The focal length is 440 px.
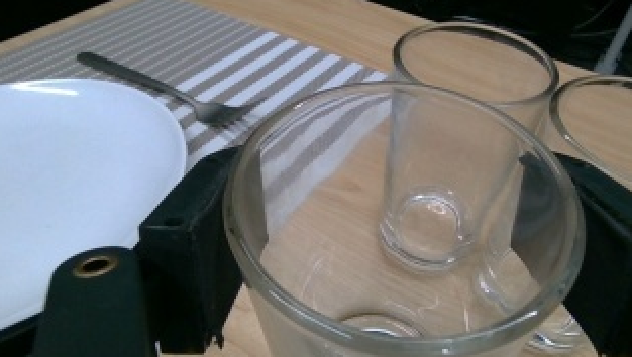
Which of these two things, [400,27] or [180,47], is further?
[400,27]

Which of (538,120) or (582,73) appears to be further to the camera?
(582,73)

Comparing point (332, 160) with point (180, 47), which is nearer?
point (332, 160)

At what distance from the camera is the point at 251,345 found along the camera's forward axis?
200mm

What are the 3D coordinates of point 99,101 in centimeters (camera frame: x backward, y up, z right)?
(-30.9, 5.3, -14.6)

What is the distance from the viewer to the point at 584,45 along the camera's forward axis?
5.225 feet

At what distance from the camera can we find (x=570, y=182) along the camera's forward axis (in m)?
0.077

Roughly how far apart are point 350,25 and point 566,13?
1.259m

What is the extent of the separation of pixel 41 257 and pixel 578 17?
5.099ft

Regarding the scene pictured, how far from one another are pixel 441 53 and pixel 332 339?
0.158 metres

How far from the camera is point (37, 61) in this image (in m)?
0.372

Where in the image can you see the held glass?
(400, 255)

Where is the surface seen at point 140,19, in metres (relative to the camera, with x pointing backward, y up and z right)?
(-0.424, 0.152, -0.165)

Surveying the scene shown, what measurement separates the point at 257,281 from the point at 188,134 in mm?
252

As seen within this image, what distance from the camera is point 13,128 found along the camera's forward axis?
0.302 meters

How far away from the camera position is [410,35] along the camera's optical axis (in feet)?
0.578

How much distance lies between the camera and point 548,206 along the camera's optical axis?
0.080m

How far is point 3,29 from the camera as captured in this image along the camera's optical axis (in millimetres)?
957
